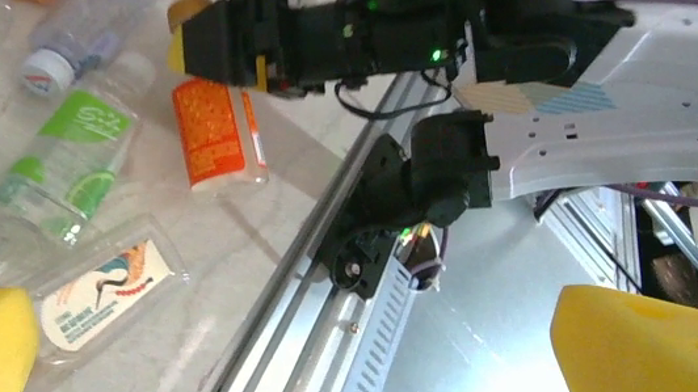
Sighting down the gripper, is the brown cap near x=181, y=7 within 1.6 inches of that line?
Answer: No.
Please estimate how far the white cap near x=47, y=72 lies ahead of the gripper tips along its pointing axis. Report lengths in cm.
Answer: 25.7 centimetres.
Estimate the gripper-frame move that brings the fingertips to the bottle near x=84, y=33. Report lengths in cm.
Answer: Left: 14.9 centimetres, down: 3.5 centimetres, forward: 29.6 centimetres.
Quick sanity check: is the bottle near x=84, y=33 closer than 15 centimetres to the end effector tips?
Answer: No.
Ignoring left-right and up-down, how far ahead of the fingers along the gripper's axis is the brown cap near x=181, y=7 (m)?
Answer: 0.331 metres.
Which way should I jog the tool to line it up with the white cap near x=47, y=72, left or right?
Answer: Left.
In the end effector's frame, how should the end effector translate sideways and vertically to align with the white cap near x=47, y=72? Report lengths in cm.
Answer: Left: 16.2 centimetres, down: 5.1 centimetres.
